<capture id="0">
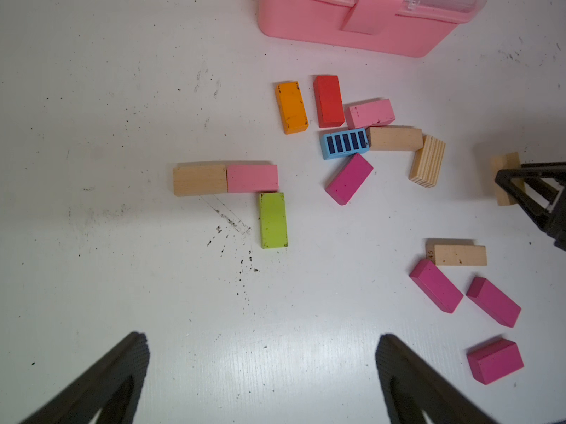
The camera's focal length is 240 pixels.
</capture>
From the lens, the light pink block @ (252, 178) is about 271 millimetres away.
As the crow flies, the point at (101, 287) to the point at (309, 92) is 330 millimetres.
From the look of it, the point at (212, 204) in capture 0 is 272 millimetres from the camera.
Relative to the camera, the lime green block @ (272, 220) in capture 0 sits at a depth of 270 millimetres.
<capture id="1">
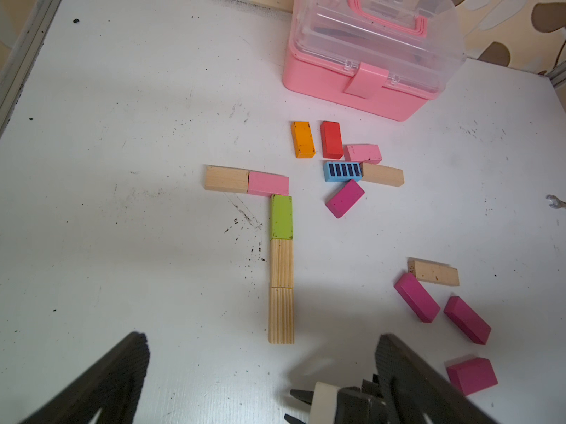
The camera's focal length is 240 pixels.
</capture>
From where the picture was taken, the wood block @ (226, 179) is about 324 millimetres away.
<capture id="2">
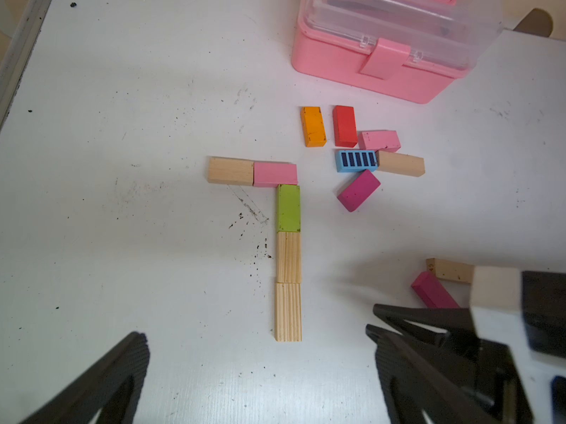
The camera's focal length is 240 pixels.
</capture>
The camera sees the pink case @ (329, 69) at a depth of 377 millimetres.
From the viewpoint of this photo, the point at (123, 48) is 334 millimetres away.
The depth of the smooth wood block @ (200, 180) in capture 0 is 259 millimetres.
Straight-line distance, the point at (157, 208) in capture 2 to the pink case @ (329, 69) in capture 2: 321 millimetres.
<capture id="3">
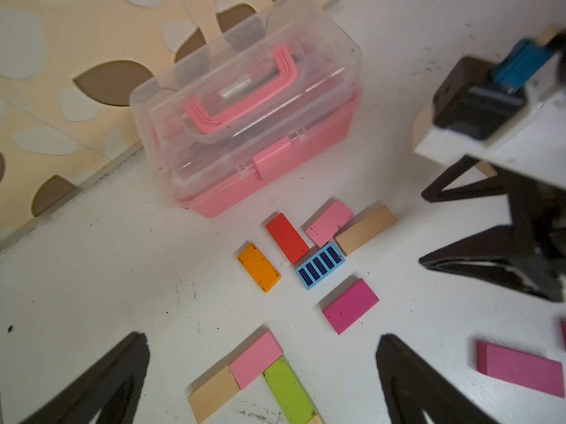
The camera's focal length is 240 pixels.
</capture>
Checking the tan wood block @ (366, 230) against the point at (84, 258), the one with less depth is the tan wood block @ (366, 230).
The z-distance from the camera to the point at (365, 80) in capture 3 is 383 millimetres.
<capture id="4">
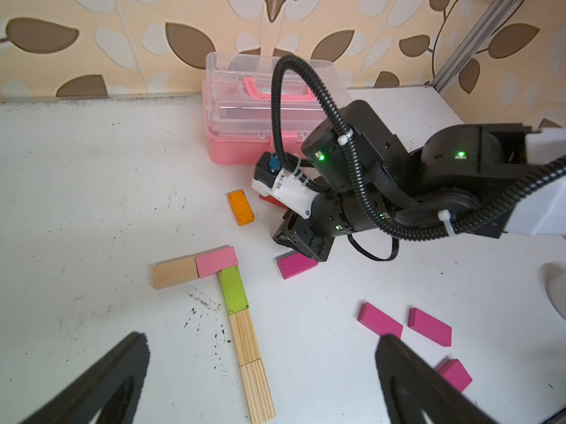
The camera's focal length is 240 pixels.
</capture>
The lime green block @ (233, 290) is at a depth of 332 millimetres.
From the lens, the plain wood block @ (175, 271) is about 324 millimetres away.
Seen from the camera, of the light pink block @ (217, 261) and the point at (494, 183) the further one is the light pink block @ (217, 261).
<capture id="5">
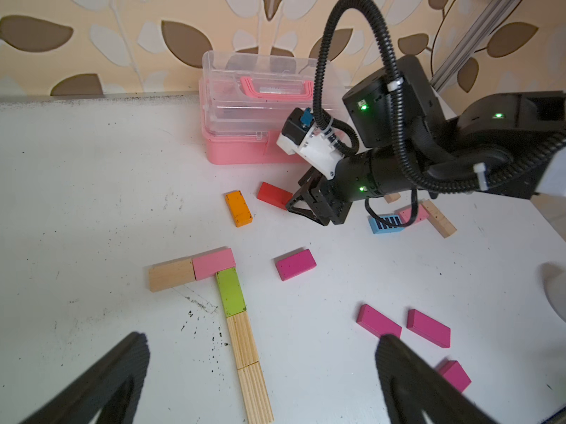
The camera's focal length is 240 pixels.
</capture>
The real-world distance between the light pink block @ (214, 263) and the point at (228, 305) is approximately 60 millimetres.
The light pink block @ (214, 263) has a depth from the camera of 340 millimetres.
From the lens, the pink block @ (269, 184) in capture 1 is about 338 millimetres away.
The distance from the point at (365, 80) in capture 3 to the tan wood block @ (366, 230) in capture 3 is 232 millimetres.
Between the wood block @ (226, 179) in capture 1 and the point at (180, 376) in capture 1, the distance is 226 millimetres.
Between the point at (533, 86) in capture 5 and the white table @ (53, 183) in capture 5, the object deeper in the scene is the point at (533, 86) in capture 5.
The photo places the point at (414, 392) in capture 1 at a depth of 77 millimetres.
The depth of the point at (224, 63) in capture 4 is 392 millimetres.
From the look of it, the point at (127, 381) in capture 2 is 78 millimetres from the camera.
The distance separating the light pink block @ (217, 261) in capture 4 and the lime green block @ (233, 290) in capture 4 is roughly 47 millimetres.
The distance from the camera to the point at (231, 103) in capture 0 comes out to 292 millimetres.
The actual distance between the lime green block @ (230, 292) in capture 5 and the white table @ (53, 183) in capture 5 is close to 331 millimetres.
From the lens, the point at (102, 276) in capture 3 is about 341 millimetres away.
